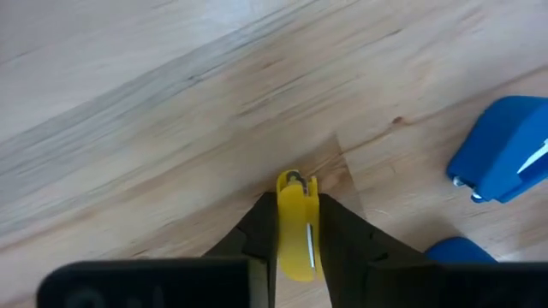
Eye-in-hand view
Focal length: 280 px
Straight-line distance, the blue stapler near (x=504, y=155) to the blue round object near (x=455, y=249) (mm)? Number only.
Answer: 45
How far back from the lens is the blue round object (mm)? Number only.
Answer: 111
